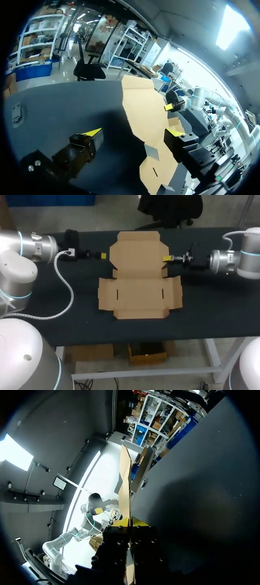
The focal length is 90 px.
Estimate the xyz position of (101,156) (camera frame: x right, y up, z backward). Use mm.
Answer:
(-90, -154, -188)

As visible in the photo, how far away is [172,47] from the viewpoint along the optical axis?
13.079 feet

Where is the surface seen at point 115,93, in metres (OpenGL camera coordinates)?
(-0.104, 0.036, -0.470)

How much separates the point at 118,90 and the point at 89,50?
4.329 m

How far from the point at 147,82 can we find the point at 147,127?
0.168 meters

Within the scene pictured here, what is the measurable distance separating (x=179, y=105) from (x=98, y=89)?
0.423 meters

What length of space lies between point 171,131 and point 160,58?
195.30 inches

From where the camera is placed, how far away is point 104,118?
303mm

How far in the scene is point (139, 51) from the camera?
312.3cm

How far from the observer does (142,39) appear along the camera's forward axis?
9.375 feet

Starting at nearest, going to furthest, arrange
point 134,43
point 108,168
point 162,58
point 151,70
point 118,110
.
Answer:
point 108,168 → point 118,110 → point 151,70 → point 134,43 → point 162,58

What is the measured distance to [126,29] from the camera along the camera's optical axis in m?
2.001

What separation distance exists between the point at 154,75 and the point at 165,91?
2833 millimetres

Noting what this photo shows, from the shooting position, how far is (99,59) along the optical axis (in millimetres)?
2787

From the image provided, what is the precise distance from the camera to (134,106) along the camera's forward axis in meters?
0.227

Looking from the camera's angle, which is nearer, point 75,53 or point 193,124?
point 193,124

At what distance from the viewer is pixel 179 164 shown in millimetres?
258

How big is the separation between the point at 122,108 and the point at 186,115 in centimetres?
107.1

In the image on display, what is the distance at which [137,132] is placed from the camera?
0.197m

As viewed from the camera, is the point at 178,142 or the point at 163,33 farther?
the point at 163,33

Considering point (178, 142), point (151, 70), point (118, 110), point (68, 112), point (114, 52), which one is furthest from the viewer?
point (114, 52)

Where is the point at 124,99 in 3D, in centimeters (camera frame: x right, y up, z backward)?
(-2.3, 0.2, -21.1)
